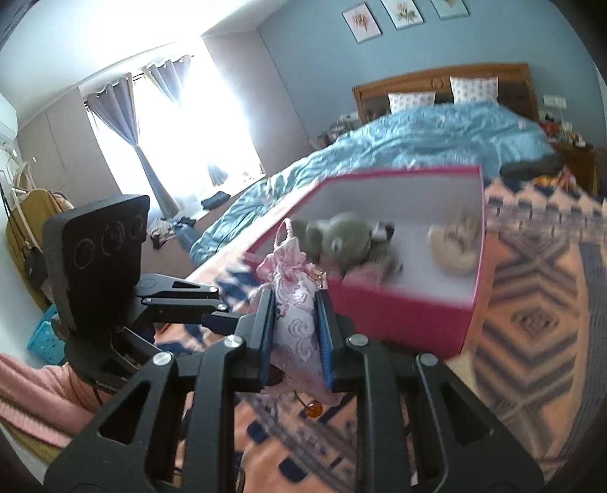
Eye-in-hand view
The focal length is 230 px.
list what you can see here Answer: A gripper holding a small pink drawstring pouch, an open box with soft toys, a patterned cover, a bed with pillows, curtained windows and framed pictures on the wall.
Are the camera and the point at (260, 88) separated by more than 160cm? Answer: Yes
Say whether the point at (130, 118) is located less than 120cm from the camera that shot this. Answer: No
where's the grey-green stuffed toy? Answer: It's inside the open box with the pink outside and white inside.
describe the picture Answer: A black gripper holds a small light pink pouch in front of an open pink box of soft toys in a bedroom, with a blue-covered bed and bright windows behind.
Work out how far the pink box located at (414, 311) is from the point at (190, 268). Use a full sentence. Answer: Measured in 3D, the distance from the pink box located at (414, 311) to the point at (190, 268) is 226cm.
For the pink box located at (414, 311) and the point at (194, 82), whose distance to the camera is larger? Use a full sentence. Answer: In this photo, of the pink box located at (414, 311) and the point at (194, 82), the more distant one is the point at (194, 82).
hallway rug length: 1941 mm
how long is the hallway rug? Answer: The hallway rug is 1941 mm long.
